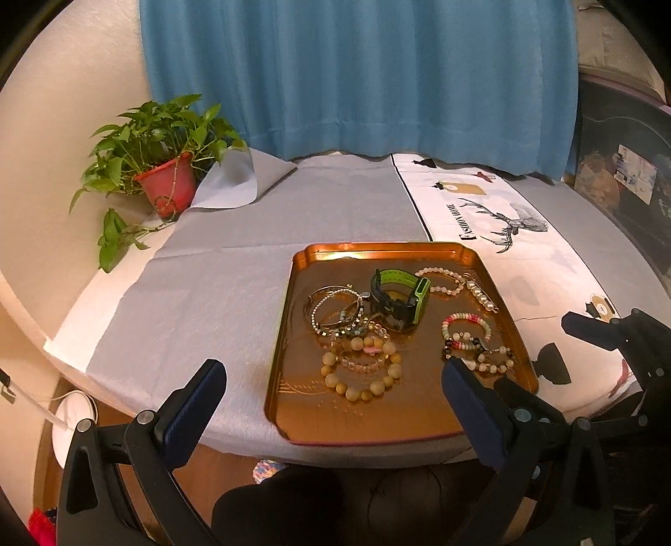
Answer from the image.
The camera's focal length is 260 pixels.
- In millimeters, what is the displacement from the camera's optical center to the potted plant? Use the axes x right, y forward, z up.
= (-375, 429, 310)
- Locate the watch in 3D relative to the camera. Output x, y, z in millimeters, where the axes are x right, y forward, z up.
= (74, 245, -26)
